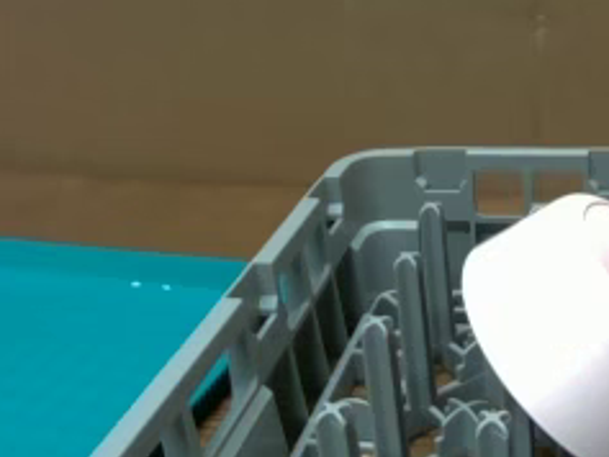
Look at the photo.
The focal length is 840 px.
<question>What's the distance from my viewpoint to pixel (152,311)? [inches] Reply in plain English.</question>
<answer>I'd say 21.6 inches.</answer>
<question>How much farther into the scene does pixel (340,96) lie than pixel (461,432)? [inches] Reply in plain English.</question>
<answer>Around 11.8 inches deeper.</answer>
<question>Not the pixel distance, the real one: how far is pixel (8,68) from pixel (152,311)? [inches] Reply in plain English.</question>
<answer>It's about 14.3 inches.</answer>
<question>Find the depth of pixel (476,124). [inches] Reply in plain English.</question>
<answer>Approximately 24.5 inches.</answer>
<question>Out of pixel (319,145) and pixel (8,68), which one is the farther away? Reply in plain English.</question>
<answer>pixel (8,68)</answer>
